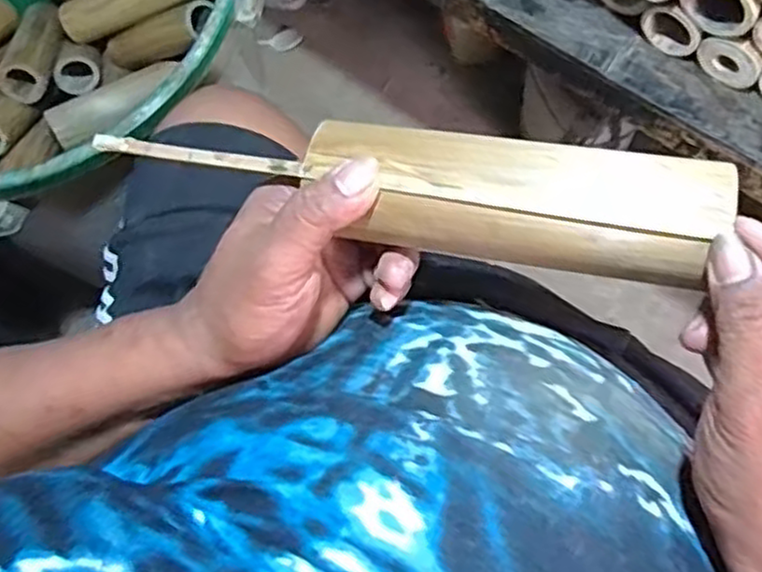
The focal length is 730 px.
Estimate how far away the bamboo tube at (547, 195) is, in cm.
30.3
